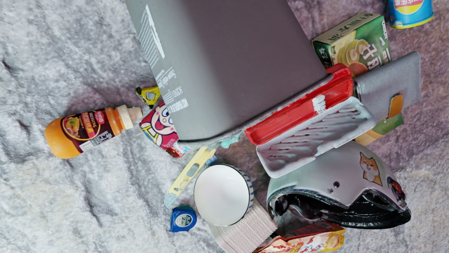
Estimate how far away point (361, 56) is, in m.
0.592
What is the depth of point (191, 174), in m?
0.613
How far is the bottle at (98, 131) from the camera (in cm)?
52.6
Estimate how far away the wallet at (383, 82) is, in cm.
58.7
